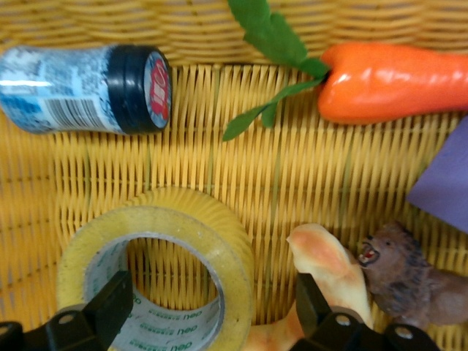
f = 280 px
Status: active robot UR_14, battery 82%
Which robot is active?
The active robot is UR_14.
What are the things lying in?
A yellow woven basket
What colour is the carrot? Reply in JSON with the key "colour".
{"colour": "orange"}
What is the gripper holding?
The gripper doesn't appear to be holding anything.
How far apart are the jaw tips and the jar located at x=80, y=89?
Approximately 12.4 centimeters.
